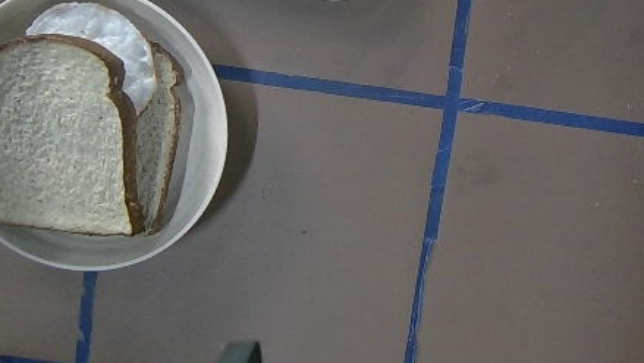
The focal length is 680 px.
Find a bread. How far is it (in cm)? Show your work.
Position in the image: (57, 115)
Edge pixels: (63, 37), (63, 229)
Span in pixels = 229 - 37 = 192 px
Physical span ≈ 13.3 cm
Distance from the camera = focal length × physical span / span in pixels = 680 × 13.3 / 192 = 47.1 cm
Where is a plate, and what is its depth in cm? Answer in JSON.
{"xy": [201, 144], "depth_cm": 49.1}
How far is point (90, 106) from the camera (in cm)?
44.5
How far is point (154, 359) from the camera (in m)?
0.508
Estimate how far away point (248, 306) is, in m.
0.505
